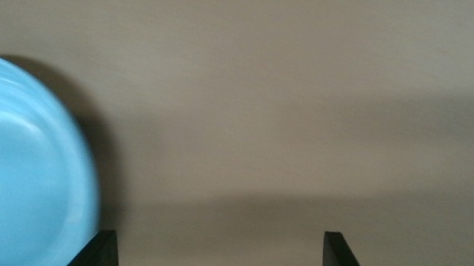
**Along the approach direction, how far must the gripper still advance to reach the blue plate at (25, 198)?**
About 9.5 centimetres.

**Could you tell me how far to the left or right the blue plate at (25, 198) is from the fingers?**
Something like 15.1 centimetres left.

